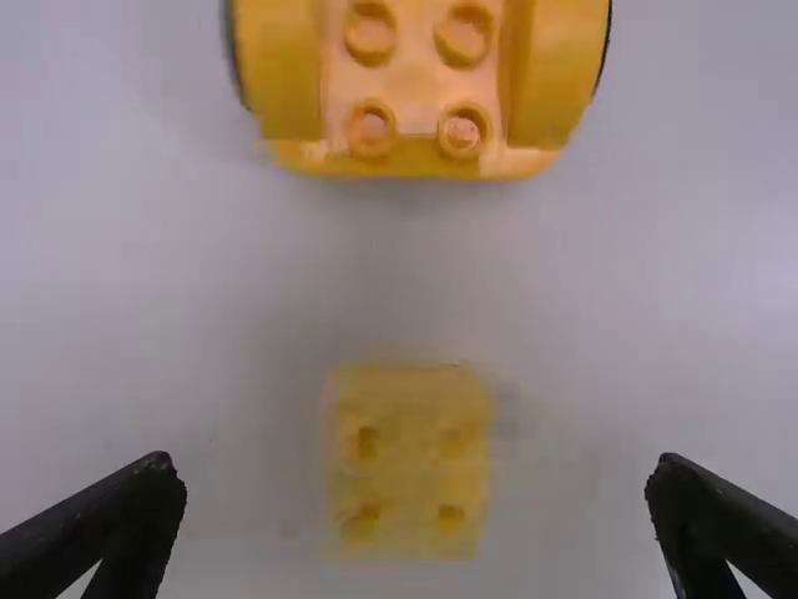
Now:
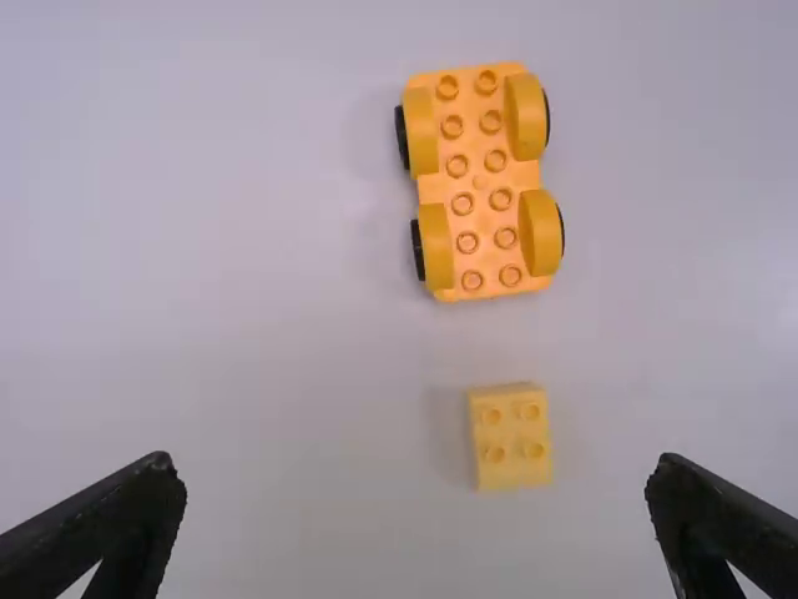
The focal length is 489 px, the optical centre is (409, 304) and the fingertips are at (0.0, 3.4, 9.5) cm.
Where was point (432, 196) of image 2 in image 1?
out of view
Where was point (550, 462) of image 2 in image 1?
[479, 526]
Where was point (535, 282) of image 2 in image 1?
[517, 161]
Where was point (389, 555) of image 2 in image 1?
out of view
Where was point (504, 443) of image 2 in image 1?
[391, 491]
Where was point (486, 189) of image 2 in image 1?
out of view
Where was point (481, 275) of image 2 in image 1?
[394, 119]
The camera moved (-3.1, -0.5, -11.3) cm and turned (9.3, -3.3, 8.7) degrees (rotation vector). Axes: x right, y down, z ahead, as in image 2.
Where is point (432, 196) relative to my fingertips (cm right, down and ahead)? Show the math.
Match in image 1: out of view, so can't triangulate
Depth ≈ 19.9 cm
Right of the camera = (x - centre x) · depth / focal length = (432 - 409) · 19.9 / 489 = 0.9 cm
Down from the camera = (y - centre y) · depth / focal length = (196 - 304) · 19.9 / 489 = -4.4 cm
From the fingertips = (right, down, depth) - fingertips = (0.9, -4.4, 19.9) - (0.0, 3.4, 9.5) = (0.9, -7.8, 10.4) cm
Would closing now pinch that exact spot? no
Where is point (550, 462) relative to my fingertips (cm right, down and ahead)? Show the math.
Match in image 1: (479, 526)
Lens distortion: small
Without the rotation = (479, 526) rotated by (-9.3, 3.3, -8.7) degrees = (559, 616)
Shift in y = 616 - 462 = 154 px
Pixels from centre = 616 - 304 = 312 px
Depth = (focal length · move down - pixels from centre · move ahead) / shift = (489 · (-0.5) - 312 · (-11.3)) / 154 = (-244.5 - (-3525.6)) / 154 = 3281.1 / 154 = 21.3 cm
Right of the camera = (x - centre x) · depth / focal length = (550 - 409) · 21.3 / 489 = 6.1 cm
Down from the camera = (y - centre y) · depth / focal length = (462 - 304) · 21.3 / 489 = 6.9 cm
From the fingertips = (right, down, depth) - fingertips = (6.1, 6.9, 21.3) - (0.0, 3.4, 9.5) = (6.1, 3.5, 11.8) cm
Would closing now pinch that exact spot? no
